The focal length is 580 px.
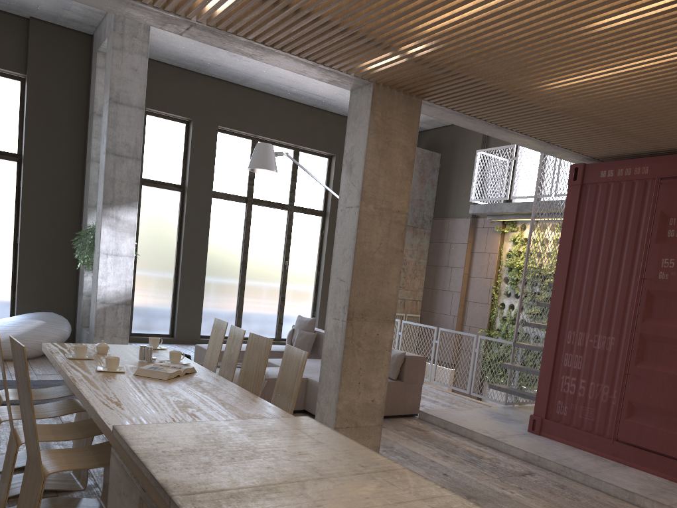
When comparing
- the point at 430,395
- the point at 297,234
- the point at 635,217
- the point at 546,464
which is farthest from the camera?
the point at 297,234

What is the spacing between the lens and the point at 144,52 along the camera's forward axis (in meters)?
8.97

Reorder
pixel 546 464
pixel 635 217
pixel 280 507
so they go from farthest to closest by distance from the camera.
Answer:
1. pixel 635 217
2. pixel 546 464
3. pixel 280 507

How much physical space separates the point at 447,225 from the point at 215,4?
933 cm

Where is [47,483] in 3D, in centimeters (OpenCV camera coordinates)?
(-202, 158, 384)

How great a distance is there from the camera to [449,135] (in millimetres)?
12983

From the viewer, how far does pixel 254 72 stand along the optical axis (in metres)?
11.1

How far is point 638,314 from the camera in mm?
5804

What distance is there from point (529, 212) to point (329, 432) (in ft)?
26.6

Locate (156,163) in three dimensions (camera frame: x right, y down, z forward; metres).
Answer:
(-3.41, -1.66, 11.26)

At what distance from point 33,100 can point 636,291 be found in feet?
30.0

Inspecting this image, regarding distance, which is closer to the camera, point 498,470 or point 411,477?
point 411,477

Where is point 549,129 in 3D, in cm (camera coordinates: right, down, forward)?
(198, -115, 570)

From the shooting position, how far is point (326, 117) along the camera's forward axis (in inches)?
513

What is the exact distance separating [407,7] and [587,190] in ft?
12.5

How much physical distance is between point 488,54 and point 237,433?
3.03 metres

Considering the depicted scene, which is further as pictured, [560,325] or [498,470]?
[560,325]

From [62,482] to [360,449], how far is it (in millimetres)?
2585

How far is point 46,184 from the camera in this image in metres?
9.79

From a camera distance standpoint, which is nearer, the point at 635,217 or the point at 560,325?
the point at 635,217

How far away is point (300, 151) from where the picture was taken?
508 inches

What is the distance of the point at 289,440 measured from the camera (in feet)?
8.42

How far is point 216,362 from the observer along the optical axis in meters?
4.92
